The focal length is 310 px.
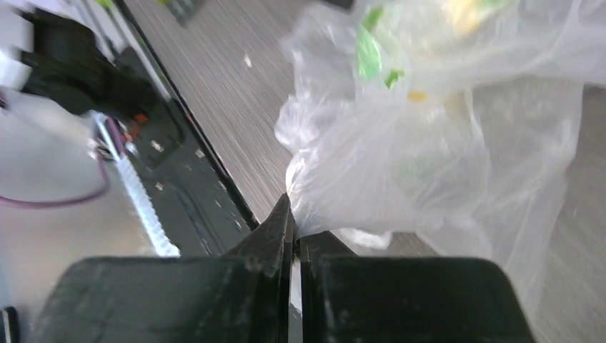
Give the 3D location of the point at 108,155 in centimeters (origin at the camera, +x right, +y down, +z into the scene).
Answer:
(-28.9, -2.5, 45.2)

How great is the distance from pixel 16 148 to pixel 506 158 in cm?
75.0

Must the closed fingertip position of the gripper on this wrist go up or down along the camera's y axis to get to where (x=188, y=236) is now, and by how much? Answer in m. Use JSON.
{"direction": "down", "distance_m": 0.061}

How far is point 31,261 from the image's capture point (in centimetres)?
48.9

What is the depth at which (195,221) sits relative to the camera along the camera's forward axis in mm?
375

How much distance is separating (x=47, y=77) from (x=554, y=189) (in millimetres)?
468

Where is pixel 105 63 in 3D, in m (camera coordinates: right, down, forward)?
(-0.232, -0.126, 0.355)

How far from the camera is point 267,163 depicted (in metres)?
0.351

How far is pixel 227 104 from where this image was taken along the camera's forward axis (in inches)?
15.15

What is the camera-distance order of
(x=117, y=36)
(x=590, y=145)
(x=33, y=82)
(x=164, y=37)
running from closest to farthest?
1. (x=590, y=145)
2. (x=33, y=82)
3. (x=164, y=37)
4. (x=117, y=36)

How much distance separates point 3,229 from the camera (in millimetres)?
531

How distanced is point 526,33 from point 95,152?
1.794ft

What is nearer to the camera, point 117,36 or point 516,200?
point 516,200

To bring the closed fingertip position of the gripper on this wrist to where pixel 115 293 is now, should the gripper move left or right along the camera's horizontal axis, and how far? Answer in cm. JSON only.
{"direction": "left", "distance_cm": 1.6}

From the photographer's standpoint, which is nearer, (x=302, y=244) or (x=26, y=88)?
(x=302, y=244)

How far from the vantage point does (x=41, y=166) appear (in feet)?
1.690

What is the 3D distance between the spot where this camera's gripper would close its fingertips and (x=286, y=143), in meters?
0.196

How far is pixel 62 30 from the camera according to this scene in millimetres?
312

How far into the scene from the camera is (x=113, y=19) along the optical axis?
0.497 meters

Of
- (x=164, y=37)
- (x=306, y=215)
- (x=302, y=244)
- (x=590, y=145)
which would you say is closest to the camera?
(x=302, y=244)

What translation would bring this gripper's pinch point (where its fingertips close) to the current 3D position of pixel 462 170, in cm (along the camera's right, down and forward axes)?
(13.6, -1.9, 11.0)

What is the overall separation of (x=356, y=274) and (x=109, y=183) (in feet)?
1.641

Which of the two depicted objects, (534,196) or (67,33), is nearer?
(534,196)

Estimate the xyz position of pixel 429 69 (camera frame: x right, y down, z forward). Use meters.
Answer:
(0.104, -0.086, 0.256)

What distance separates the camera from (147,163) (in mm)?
413

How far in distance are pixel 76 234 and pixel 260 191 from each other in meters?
0.319

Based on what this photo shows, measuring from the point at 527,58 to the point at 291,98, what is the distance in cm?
22.1
